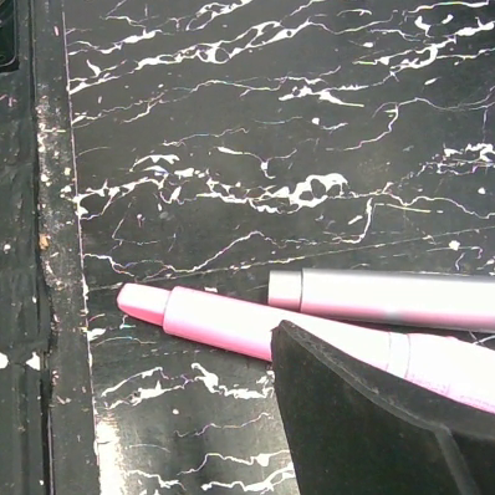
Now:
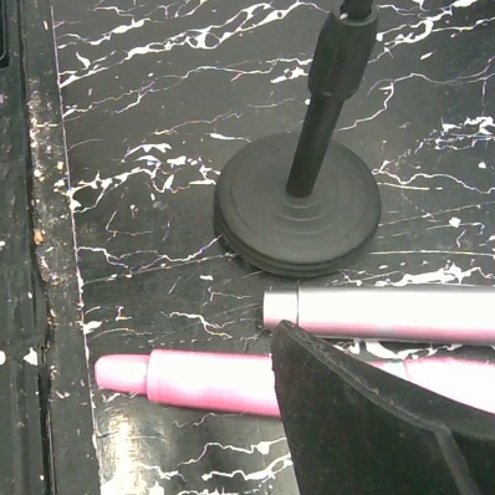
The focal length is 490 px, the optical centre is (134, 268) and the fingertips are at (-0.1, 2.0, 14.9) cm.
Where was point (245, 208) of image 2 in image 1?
[250, 222]
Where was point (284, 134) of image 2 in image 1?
[290, 152]
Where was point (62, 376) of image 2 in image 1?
[64, 381]
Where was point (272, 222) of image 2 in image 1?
[277, 236]
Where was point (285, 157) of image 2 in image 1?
[290, 173]
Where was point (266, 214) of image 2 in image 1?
[271, 229]
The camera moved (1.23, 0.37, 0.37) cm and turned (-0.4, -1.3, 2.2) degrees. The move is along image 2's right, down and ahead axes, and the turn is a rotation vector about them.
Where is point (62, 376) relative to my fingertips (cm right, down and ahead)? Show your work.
In image 1: (64, 381)
Lens distortion: small
Without the rotation = (64, 381) rotated by (0.4, 1.3, -2.2) degrees = (80, 379)
Parallax in x = 80 − 62 = 18 px
Pixels from centre = 80 − 134 = -54 px
Depth = (focal length × move right − pixels from centre × move ahead) ÷ parallax = (490 × 1.23 − (-54) × 0.37) ÷ 18 = (602.7 − (-19.98)) ÷ 18 = 622.68 ÷ 18 = 34.6 cm
Right of the camera = (x − centre x) × depth ÷ focal length = (62 − 134) × 34.6 ÷ 490 = -5.1 cm
Down from the camera = (y − centre y) × depth ÷ focal length = (376 − 268) × 34.6 ÷ 490 = 7.6 cm
From the fingertips = (right, down, depth) − fingertips = (-5.1, 7.6, 34.6) − (-0.1, 2.0, 14.9) = (-5.0, 5.6, 19.7) cm
Would closing now pinch that exact spot? no
